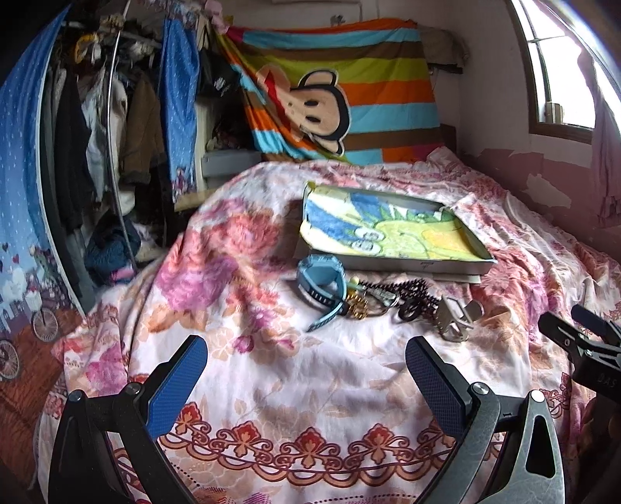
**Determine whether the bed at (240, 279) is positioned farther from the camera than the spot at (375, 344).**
Yes

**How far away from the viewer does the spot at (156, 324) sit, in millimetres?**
214 millimetres

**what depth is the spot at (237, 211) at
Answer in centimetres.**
49.6 centimetres

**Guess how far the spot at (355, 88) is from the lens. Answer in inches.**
51.5 inches

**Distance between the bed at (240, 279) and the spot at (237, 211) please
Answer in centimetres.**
26.8 centimetres

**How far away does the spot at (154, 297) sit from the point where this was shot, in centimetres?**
23.6 centimetres

